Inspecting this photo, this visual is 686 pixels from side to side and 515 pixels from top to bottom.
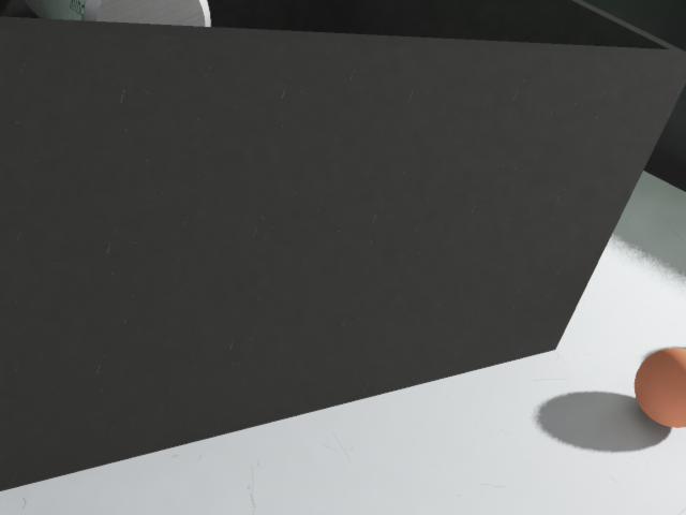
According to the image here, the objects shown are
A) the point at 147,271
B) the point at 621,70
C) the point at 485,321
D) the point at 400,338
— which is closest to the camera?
the point at 147,271

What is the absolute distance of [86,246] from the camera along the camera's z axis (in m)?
0.241

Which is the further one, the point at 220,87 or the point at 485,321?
the point at 485,321

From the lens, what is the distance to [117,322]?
0.265 metres

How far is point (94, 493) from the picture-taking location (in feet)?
0.954

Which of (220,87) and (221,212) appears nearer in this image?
(220,87)

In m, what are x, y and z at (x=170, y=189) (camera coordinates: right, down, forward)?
(-0.054, -0.021, 0.245)

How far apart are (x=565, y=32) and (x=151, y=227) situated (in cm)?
24.9

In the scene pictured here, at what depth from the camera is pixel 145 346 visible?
0.278m

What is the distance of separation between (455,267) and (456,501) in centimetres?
9.9

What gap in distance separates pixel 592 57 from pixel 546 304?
0.138 metres

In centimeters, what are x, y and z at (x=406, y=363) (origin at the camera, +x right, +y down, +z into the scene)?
(3.0, 4.9, 36.9)

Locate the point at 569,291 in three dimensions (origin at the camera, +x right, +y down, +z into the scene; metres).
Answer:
(0.117, 0.017, 0.408)

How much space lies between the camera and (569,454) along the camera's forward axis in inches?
14.52

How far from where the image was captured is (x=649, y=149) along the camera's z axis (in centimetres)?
37.0

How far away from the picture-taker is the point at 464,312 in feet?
1.212

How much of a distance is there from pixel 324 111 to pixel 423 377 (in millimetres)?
170

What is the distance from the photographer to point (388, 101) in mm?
270

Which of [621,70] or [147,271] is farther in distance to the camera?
[621,70]

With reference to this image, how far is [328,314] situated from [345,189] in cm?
6.0

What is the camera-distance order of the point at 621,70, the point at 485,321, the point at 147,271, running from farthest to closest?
the point at 485,321
the point at 621,70
the point at 147,271

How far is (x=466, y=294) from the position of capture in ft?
1.187

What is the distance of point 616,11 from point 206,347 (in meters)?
0.589
